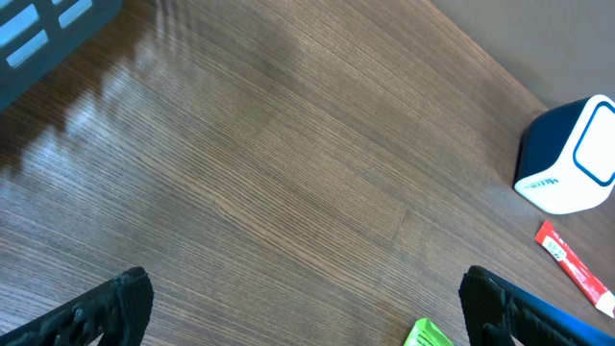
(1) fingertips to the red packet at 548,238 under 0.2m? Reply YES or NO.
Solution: NO
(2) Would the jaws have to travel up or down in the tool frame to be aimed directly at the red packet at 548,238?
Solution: down
